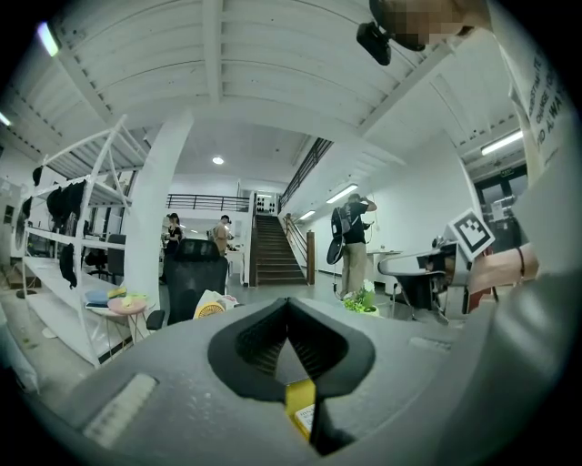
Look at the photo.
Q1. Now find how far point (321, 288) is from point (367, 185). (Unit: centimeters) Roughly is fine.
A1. About 270 centimeters.

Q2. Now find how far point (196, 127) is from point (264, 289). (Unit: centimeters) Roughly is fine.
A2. About 610 centimeters.

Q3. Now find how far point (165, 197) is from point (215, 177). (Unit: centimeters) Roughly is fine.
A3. About 689 centimeters.

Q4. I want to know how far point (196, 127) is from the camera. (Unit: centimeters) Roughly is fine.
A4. About 397 centimeters.

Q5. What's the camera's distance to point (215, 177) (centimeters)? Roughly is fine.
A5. About 678 centimeters.

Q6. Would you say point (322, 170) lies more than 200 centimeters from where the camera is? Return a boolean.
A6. True

